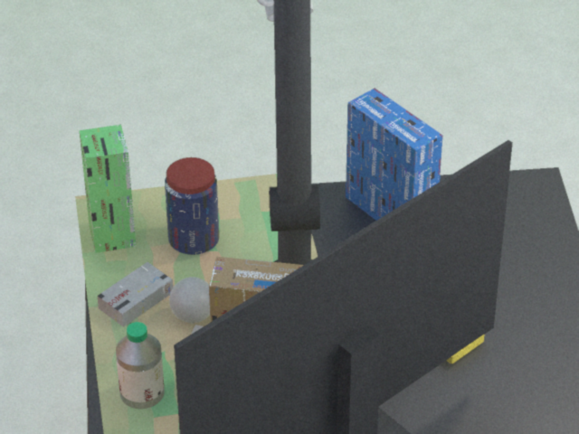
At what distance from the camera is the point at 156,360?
263.9 centimetres

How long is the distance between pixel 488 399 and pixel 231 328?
2.068 feet

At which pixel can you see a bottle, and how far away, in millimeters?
(139, 368), 2631 millimeters

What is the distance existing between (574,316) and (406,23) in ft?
7.505

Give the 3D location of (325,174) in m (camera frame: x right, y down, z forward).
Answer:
(0.089, -0.105, 4.531)

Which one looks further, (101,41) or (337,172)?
(101,41)

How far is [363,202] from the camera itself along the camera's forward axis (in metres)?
3.007

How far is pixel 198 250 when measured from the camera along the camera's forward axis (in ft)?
9.593

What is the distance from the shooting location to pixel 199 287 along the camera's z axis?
109.56 inches

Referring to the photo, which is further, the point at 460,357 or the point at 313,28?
the point at 313,28

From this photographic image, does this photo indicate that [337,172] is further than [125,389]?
Yes

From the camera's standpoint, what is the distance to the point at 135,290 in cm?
283.3

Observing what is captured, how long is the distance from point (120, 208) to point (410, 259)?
2.112ft

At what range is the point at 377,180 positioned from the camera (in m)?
2.942

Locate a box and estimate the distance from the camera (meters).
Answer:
(135, 294), 2.827 meters

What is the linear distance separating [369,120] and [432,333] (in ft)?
1.500

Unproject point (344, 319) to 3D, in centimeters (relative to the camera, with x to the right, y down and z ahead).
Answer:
(7.2, 13.5, 238.0)

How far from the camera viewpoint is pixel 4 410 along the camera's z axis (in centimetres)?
394.9

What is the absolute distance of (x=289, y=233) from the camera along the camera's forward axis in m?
2.765
